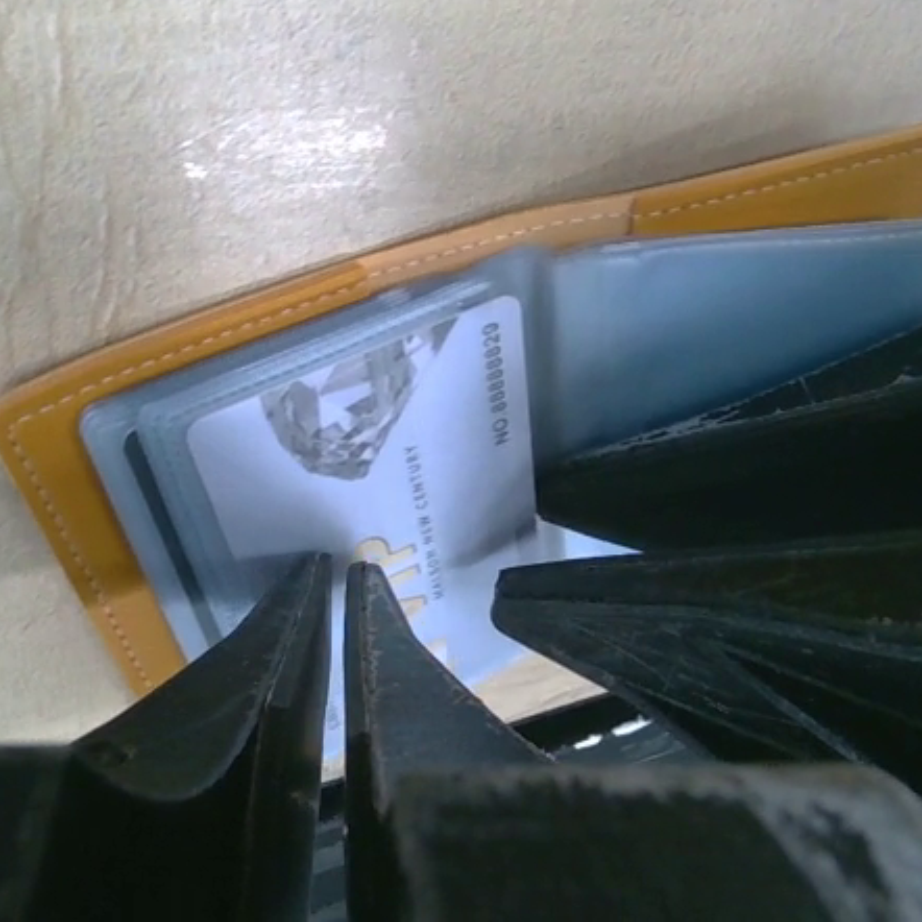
How far forward must the end effector still travel before its fingertips draw level with the white VIP card? A rough figure will do.
~1 centimeter
How far is the card holder at 883,176 laterally from where the fingertips are? A rough figure will do.
right by 9 centimeters
How much farther forward along the approach axis is the card holder at 883,176 than the fingertips? A rough figure will do.
~5 centimeters
